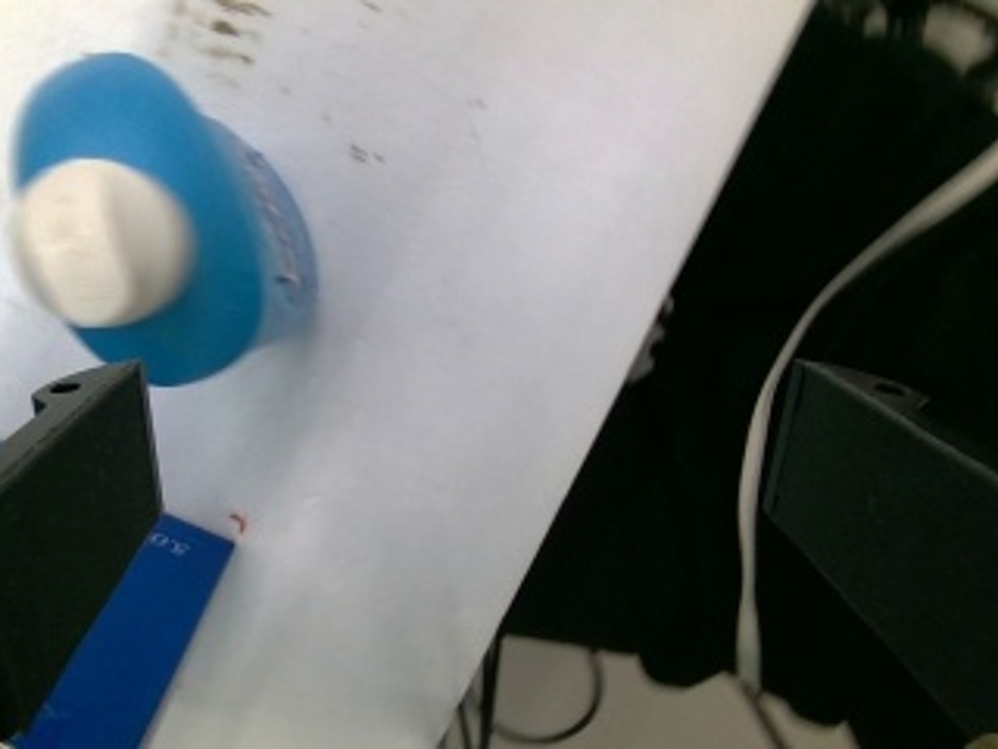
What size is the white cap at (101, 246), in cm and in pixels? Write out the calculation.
Physical size ~ 3.3 cm
Endpoints: (101, 160), (101, 326)
Size in pixels = 326 - 160 = 166 px
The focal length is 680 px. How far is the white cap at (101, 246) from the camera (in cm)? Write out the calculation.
Distance = focal length * physical size / size in pixels = 680 * 3.3 / 166 = 13.5 cm
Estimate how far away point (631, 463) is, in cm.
47.3
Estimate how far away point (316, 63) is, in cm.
30.6
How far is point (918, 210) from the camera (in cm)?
40.3
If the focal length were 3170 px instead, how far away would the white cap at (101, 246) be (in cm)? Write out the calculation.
Distance = focal length * physical size / size in pixels = 3170 * 3.3 / 166 = 63.0 cm
